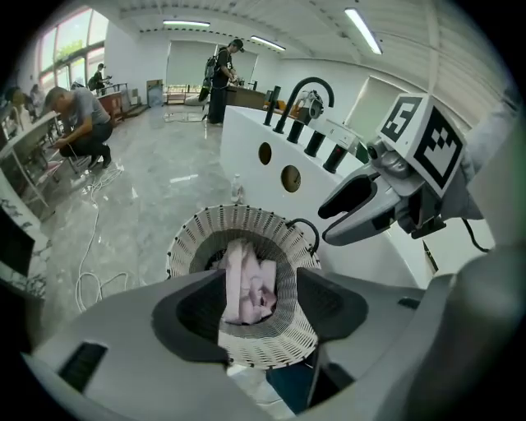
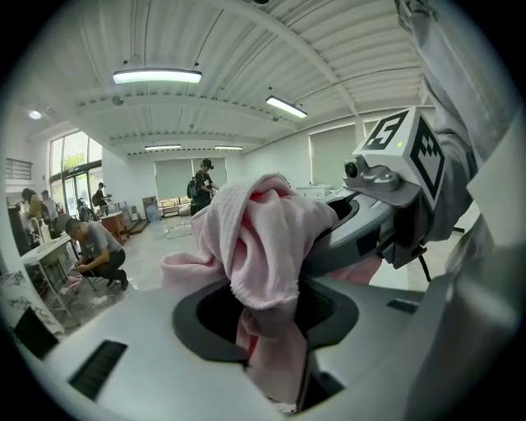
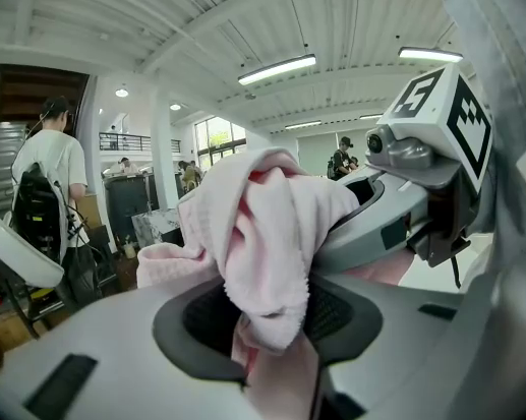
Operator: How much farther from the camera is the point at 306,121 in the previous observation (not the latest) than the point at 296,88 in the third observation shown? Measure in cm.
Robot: 86.9 centimetres
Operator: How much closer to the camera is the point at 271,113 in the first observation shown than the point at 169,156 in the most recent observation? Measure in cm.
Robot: 144.2 centimetres
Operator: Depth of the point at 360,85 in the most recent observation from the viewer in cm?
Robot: roughly 239.5 centimetres
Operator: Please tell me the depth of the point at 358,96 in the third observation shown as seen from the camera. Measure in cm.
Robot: roughly 288.5 centimetres
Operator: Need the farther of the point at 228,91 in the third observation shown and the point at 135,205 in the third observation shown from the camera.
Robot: the point at 228,91 in the third observation shown
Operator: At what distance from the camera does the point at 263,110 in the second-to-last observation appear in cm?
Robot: roughly 265.7 centimetres
